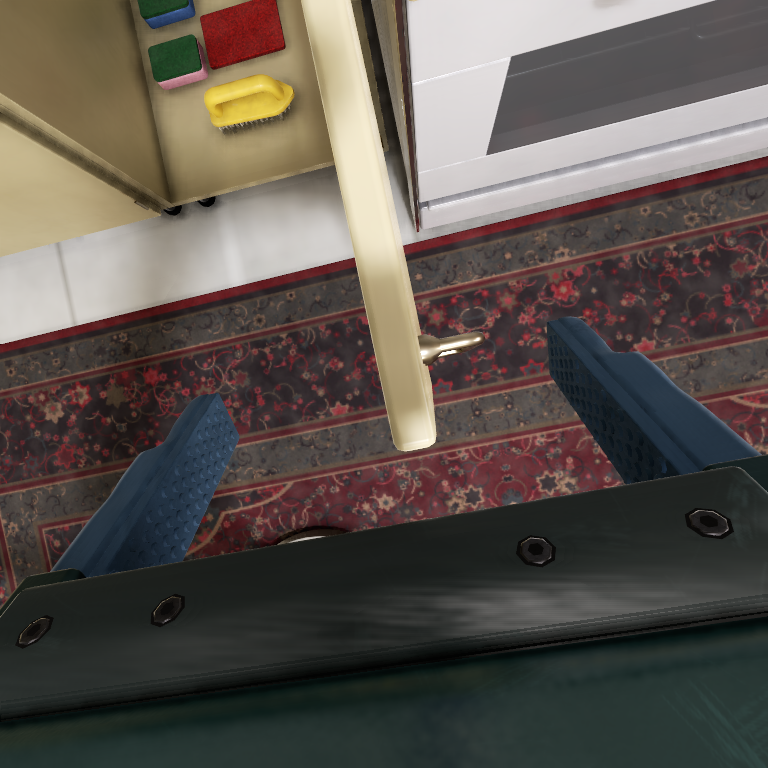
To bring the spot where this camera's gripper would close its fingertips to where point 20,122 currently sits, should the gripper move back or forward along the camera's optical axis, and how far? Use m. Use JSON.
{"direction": "forward", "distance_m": 0.426}

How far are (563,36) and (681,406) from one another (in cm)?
47.4

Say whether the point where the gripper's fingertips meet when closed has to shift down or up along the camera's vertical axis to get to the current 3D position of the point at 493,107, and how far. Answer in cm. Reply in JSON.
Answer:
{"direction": "up", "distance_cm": 31.6}

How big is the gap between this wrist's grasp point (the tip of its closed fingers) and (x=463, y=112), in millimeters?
480

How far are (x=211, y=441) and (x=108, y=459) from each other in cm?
106.3

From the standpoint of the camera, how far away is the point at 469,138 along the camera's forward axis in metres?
0.571

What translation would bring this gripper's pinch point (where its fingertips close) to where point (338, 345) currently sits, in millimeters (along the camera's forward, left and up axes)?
(807, 97, 82)

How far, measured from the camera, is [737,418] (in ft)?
2.894

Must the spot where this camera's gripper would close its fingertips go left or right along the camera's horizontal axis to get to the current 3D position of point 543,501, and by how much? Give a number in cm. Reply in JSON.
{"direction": "right", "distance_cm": 2.3}

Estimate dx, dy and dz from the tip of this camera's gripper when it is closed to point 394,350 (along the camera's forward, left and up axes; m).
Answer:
(0.017, -0.004, 0.012)

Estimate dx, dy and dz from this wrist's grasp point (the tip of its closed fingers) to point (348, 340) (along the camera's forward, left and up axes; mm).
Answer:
(805, 75, 93)

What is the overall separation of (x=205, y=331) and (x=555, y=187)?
0.767m

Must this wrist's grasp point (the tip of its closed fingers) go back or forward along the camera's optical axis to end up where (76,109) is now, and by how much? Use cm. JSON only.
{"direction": "forward", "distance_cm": 50.0}

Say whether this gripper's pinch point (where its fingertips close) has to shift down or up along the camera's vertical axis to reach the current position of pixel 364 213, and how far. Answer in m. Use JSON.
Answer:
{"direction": "up", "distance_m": 0.064}

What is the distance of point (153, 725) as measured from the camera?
0.159ft

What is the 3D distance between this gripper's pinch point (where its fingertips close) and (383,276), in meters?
0.044

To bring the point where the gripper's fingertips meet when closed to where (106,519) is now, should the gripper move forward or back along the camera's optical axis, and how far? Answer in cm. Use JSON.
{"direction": "back", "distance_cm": 4.9}

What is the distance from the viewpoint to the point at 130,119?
0.789 meters

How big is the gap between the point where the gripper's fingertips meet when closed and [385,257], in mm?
50

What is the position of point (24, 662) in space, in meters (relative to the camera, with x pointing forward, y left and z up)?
(0.060, 0.048, -0.037)
